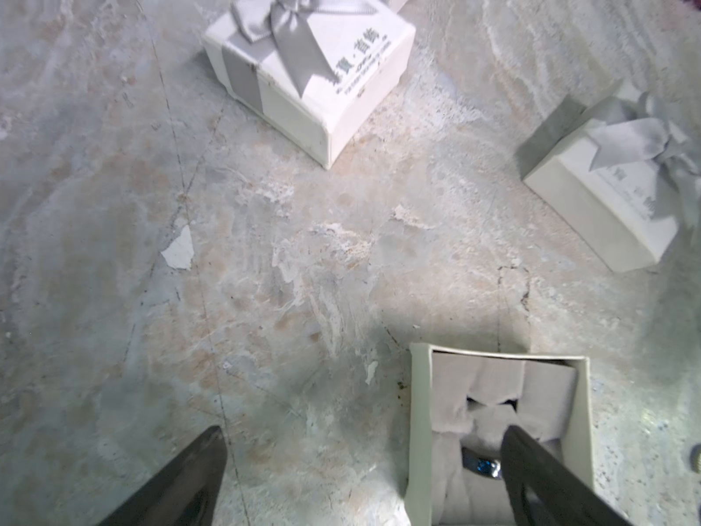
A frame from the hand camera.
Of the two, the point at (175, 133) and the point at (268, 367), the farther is the point at (175, 133).
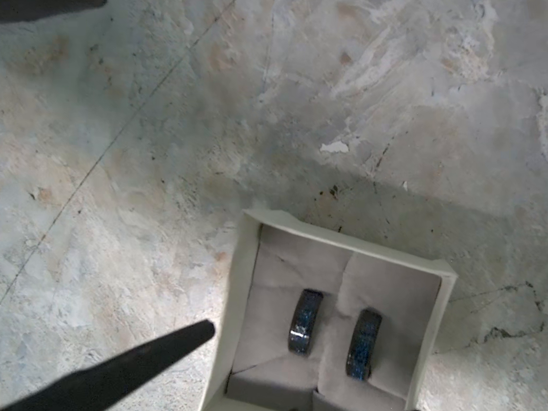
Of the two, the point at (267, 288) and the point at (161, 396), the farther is the point at (161, 396).
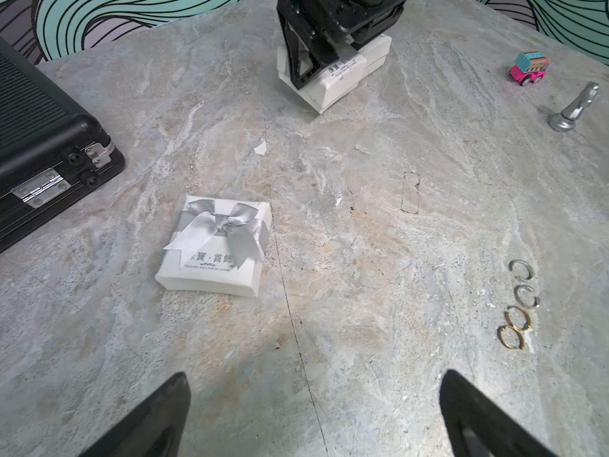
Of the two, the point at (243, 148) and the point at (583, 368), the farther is the point at (243, 148).
